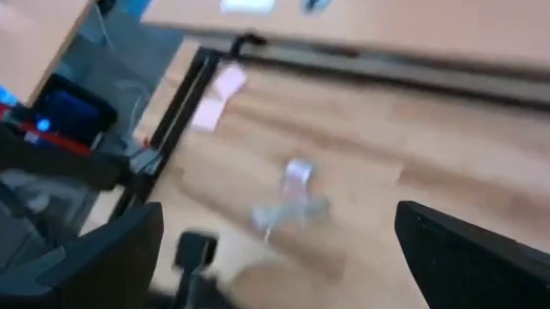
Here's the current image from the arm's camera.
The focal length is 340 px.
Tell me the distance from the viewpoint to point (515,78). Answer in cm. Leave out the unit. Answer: 51.7
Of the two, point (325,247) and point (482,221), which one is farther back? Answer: point (325,247)
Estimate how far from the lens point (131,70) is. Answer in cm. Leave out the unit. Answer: 264.5
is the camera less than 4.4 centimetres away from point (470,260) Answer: No
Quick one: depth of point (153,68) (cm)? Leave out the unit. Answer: 251.0
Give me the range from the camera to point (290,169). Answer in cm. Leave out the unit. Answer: 65.5
